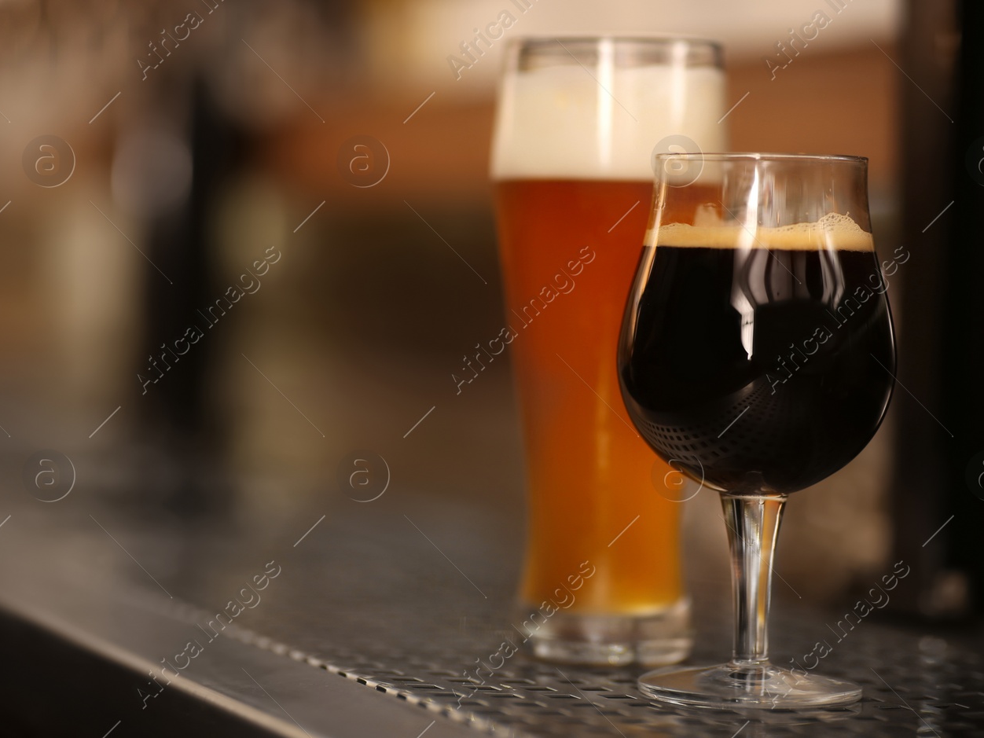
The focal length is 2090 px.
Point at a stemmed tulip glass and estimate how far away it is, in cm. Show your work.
Location: (757, 369)
Endpoints: (746, 704), (761, 153)
Size in the image = sqrt((761 - 746)^2 + (704 - 153)^2) = 551 px
True size: about 16.8 cm
Distance from the camera = focal length * true size / size in the image = 2090 * 16.8 / 551 = 63.7 cm
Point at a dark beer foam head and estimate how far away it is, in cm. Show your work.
Location: (769, 236)
Endpoints: (646, 239), (870, 236)
Size in the image = sqrt((870 - 646)^2 + (239 - 236)^2) = 224 px
True size: about 6.9 cm
Distance from the camera = focal length * true size / size in the image = 2090 * 6.9 / 224 = 64.4 cm
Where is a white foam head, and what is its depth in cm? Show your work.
Location: (601, 119)
Endpoints: (495, 134), (725, 102)
Size in the image = sqrt((725 - 495)^2 + (134 - 102)^2) = 232 px
True size: about 8.1 cm
Distance from the camera = focal length * true size / size in the image = 2090 * 8.1 / 232 = 73.0 cm
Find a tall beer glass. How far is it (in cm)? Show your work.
Location: (576, 324)
Endpoints: (591, 43), (596, 662)
Size in the image = sqrt((596 - 591)^2 + (662 - 43)^2) = 619 px
True size: about 21.6 cm
Distance from the camera = focal length * true size / size in the image = 2090 * 21.6 / 619 = 72.9 cm
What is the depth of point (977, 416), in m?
0.787
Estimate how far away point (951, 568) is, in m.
0.792
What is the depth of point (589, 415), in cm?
72.8
